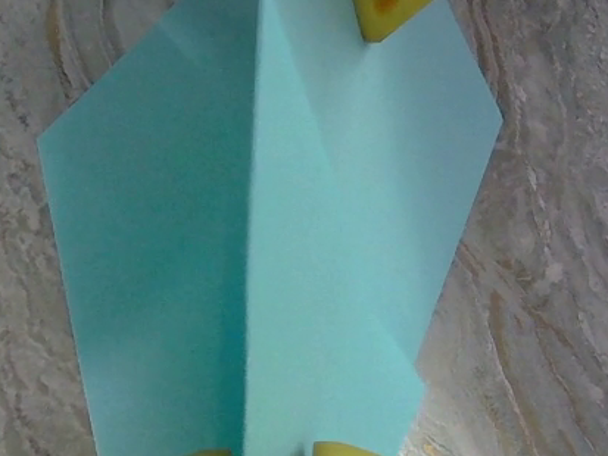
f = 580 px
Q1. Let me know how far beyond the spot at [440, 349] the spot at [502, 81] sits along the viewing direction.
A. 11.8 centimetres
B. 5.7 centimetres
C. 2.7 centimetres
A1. B

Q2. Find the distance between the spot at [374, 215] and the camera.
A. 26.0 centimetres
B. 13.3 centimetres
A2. B

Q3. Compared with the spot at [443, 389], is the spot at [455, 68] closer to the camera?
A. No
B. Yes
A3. A

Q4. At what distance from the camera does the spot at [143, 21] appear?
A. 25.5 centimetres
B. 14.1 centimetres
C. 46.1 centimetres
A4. B

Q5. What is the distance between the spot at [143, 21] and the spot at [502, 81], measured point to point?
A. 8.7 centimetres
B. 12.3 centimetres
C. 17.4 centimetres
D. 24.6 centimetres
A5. B

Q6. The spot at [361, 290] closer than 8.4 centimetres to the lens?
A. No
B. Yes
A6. A

